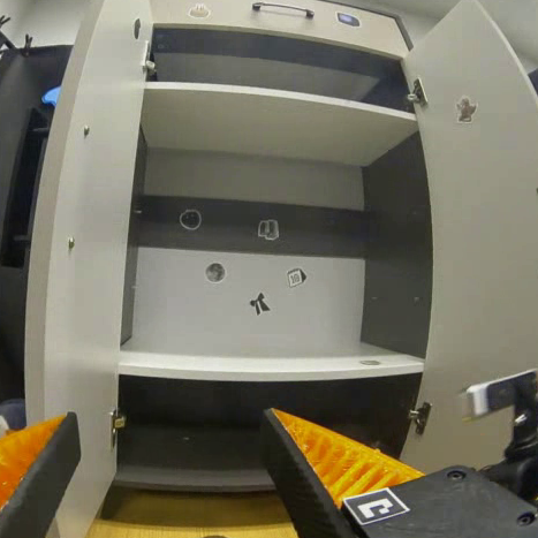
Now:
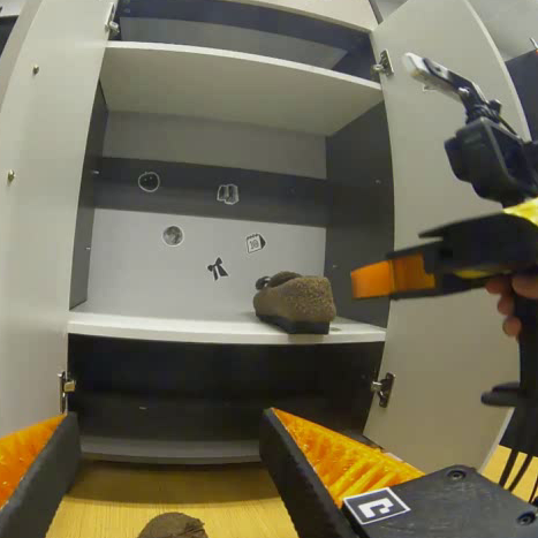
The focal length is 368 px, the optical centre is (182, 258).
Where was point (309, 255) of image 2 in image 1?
[349, 287]
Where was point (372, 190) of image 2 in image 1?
[410, 223]
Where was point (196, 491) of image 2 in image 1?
[238, 516]
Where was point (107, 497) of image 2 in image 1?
[152, 522]
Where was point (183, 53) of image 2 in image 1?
[221, 93]
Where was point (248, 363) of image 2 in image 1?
[291, 398]
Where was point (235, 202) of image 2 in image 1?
[276, 237]
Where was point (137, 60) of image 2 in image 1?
[175, 99]
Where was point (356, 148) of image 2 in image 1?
[393, 178]
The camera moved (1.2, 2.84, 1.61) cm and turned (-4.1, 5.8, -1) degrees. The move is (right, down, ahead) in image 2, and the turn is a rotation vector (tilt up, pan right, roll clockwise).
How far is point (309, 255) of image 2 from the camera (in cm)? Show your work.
In image 1: (349, 287)
Lens distortion: too large to triangulate
Estimated depth: about 75.6 cm
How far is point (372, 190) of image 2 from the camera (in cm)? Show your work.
In image 1: (410, 223)
Lens distortion: too large to triangulate
Estimated depth: about 56.3 cm
